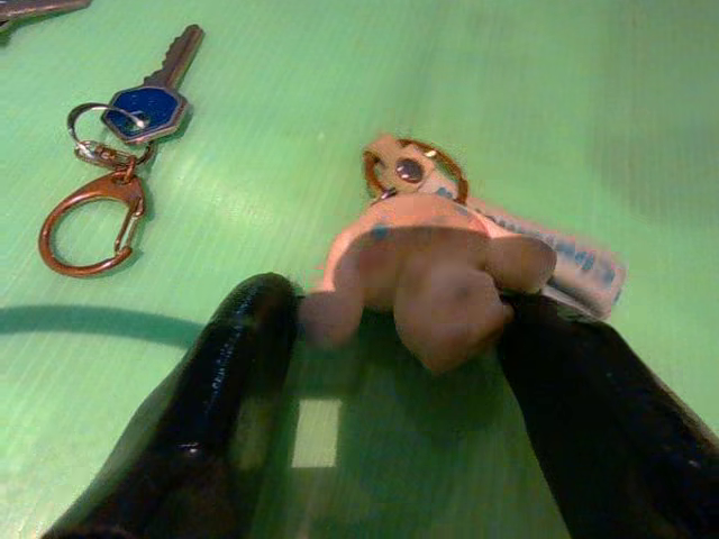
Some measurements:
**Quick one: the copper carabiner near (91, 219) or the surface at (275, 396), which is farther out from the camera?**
The copper carabiner near (91, 219), by depth.

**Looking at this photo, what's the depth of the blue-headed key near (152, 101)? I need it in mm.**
Approximately 122 mm.

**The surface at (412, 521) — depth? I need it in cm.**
Depth: 8.6 cm.

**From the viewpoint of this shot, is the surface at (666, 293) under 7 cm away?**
no

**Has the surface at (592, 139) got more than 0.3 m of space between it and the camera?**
no

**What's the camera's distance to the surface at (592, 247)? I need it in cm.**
It's roughly 11.1 cm from the lens.

